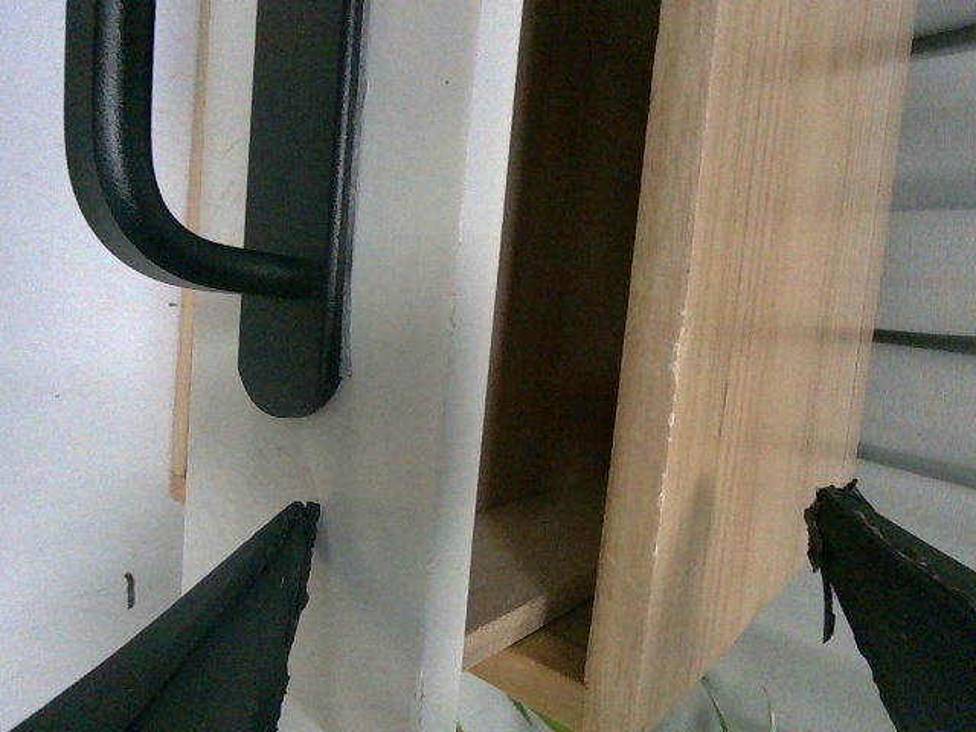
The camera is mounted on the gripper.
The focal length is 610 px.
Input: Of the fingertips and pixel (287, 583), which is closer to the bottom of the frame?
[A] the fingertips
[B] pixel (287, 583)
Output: B
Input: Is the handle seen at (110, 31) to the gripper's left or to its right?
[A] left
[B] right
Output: A
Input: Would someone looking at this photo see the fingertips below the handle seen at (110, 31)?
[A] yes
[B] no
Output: A
